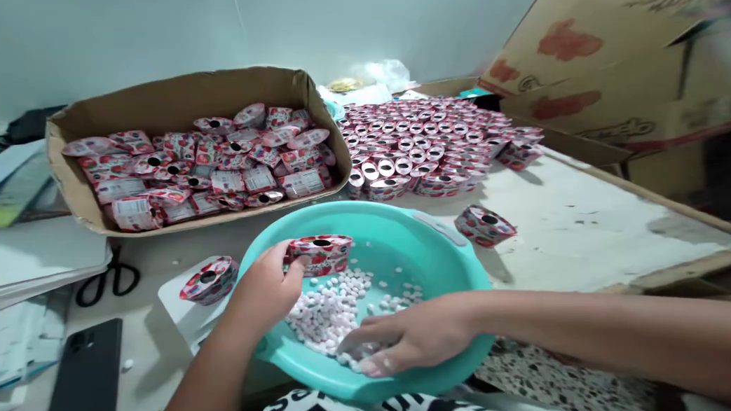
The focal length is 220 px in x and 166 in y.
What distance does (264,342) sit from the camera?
8.46 inches

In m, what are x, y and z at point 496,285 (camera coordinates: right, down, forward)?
(0.200, 0.173, 0.428)

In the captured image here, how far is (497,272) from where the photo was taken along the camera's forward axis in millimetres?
446

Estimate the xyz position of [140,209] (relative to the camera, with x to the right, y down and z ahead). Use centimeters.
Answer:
(-42.4, 0.8, 32.0)

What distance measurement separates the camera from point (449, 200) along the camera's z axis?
22.54 inches

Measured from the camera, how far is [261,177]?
452 millimetres

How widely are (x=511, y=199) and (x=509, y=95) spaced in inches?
28.09

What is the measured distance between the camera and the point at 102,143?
0.978ft

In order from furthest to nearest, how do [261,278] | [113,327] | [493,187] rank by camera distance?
[493,187], [113,327], [261,278]

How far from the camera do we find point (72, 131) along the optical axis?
294mm

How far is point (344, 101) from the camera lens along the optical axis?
956 millimetres

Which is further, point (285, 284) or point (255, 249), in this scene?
point (255, 249)

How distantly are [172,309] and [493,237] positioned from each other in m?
0.558

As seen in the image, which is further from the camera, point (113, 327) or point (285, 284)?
point (113, 327)

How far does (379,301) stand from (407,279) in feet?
0.232

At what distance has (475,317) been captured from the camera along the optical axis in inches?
8.84

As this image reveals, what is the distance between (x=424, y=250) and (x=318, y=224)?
17.7 centimetres

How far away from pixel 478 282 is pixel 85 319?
0.618 meters

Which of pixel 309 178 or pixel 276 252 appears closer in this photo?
pixel 276 252

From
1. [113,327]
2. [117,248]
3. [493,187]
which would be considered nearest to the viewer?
[113,327]

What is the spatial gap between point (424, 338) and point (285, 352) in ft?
0.475

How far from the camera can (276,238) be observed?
13.40 inches

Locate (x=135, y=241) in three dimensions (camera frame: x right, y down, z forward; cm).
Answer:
(-50.8, 10.7, 37.0)
